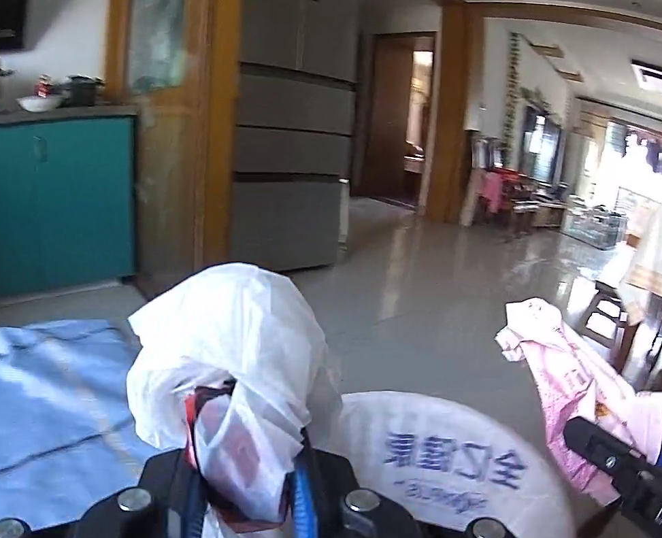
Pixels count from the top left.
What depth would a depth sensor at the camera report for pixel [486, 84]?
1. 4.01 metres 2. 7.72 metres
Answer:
1.
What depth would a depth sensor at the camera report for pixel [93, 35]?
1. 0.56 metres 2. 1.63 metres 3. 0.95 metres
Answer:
2.
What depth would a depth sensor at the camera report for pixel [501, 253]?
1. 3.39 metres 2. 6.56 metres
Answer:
1.
